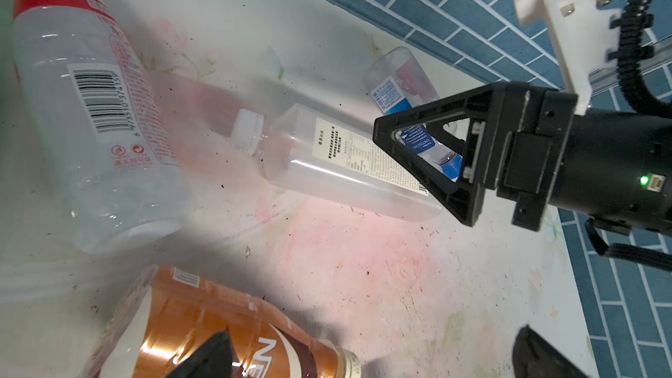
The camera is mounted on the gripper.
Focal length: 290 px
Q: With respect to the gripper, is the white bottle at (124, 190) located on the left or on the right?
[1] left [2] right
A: 1
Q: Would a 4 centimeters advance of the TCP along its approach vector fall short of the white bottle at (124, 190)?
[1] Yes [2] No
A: 1
